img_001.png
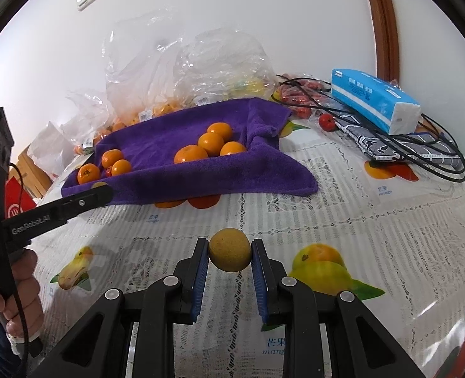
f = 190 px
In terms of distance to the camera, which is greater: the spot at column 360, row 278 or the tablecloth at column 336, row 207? The tablecloth at column 336, row 207 is the more distant one.
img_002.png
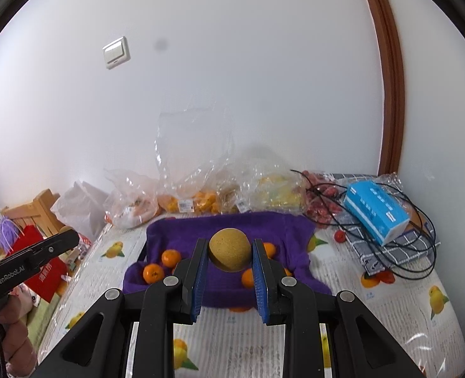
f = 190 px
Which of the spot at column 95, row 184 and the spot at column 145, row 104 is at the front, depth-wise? Going with the spot at column 145, row 104.
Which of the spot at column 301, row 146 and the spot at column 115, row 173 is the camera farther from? The more distant is the spot at column 301, row 146.
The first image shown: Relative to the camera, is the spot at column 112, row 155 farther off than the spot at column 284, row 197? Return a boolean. true
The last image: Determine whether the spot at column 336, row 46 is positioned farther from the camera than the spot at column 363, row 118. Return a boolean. false
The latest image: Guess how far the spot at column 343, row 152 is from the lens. Somewhere near 0.533 m.
